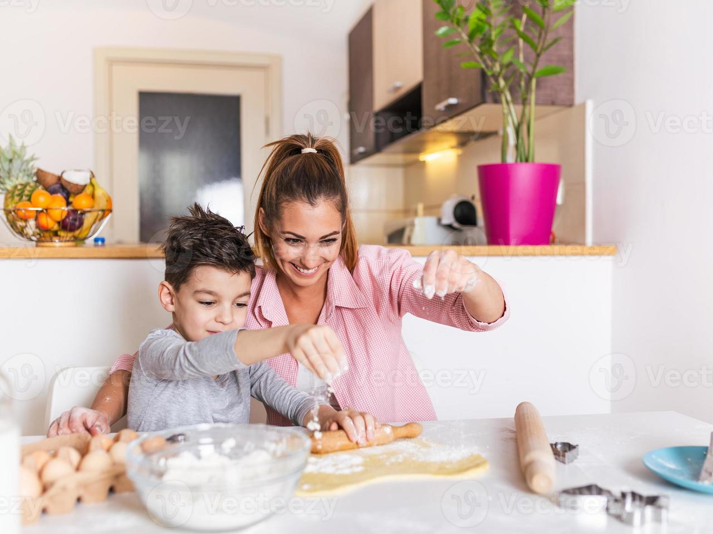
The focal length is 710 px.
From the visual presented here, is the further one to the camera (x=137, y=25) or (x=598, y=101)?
(x=137, y=25)

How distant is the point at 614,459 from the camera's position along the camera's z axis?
3.05 feet

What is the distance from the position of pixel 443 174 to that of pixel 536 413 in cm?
259

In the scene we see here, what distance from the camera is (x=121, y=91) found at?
154 inches

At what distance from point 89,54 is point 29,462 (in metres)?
3.54

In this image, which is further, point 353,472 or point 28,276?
point 28,276

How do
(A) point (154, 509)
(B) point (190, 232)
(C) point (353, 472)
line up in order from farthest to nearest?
1. (B) point (190, 232)
2. (C) point (353, 472)
3. (A) point (154, 509)

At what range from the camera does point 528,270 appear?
199cm

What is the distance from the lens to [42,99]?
12.4 ft

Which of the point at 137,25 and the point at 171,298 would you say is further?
the point at 137,25

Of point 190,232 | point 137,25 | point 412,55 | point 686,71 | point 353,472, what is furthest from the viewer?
point 137,25

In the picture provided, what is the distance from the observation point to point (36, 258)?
1.75m

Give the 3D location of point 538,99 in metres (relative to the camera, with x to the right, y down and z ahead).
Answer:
(0.57, -0.52, 2.22)

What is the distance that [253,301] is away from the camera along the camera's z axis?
1.50 m

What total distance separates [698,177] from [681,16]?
0.40m

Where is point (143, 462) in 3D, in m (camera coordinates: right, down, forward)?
(-0.22, 0.20, 0.73)

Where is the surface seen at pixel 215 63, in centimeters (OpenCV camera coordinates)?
(-79, -115, 401)

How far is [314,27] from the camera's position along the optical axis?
13.1 ft

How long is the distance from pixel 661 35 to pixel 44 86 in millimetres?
3161

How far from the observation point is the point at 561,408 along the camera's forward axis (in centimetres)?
202

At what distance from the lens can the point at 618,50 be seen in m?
2.01

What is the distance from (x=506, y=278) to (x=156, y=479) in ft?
4.66

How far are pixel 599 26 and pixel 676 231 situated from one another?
71 cm
